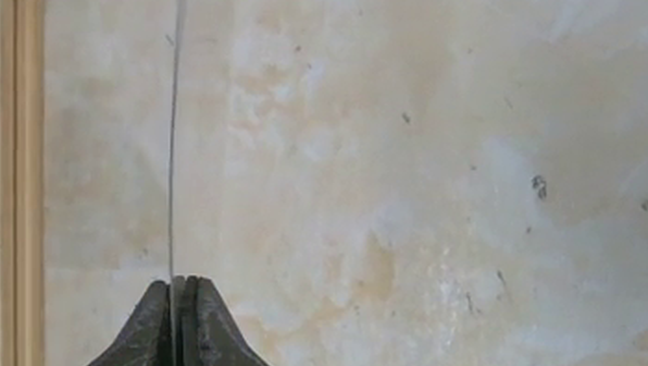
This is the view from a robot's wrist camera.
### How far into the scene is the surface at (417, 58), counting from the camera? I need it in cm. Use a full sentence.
The distance between the lens and the surface at (417, 58) is 23.4 centimetres.

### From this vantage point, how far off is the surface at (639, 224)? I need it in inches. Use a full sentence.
Along the camera's viewing axis, the surface at (639, 224) is 7.7 inches out.

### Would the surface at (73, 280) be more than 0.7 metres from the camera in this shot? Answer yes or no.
No.

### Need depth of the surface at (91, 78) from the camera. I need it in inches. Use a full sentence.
The distance from the camera to the surface at (91, 78) is 13.3 inches.

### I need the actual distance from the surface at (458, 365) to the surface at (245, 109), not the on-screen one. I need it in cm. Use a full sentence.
The distance of the surface at (458, 365) from the surface at (245, 109) is about 11.1 centimetres.

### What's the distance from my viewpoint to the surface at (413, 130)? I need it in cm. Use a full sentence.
From the viewpoint of this photo, the surface at (413, 130) is 23.5 centimetres away.

